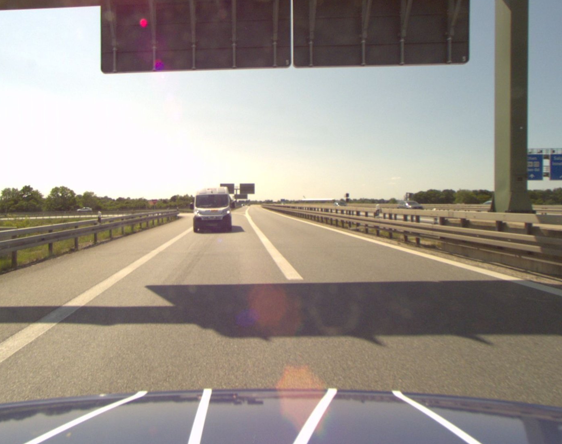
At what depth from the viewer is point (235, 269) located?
901 cm

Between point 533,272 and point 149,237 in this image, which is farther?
point 149,237

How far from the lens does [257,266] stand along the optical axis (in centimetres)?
936

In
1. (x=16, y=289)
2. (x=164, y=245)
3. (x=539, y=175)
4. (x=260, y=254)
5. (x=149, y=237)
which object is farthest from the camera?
(x=539, y=175)

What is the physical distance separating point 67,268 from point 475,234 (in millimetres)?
10665

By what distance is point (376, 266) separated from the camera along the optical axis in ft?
31.4

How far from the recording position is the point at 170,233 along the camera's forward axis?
63.2ft

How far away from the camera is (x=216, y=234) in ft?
60.9

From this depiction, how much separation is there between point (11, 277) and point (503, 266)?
11586 mm

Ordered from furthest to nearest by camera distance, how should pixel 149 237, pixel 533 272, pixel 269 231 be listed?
pixel 269 231 > pixel 149 237 > pixel 533 272

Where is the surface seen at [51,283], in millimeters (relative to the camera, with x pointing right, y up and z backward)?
(-4956, -1354, -7142)

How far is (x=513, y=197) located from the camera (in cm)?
1017

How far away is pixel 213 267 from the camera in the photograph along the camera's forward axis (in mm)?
9344

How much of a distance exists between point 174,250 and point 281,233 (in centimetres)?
706

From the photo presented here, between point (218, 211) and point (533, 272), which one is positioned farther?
point (218, 211)

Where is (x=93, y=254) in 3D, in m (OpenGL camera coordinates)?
(-6.34, -1.13, -11.38)

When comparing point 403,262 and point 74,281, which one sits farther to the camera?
point 403,262

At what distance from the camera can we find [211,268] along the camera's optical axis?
9135 mm

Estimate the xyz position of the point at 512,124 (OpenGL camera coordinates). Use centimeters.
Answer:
(532, 235, -1006)

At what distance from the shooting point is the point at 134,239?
640 inches

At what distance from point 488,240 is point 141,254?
936 centimetres

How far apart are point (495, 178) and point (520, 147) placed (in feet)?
2.96

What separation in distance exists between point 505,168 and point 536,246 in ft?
9.67
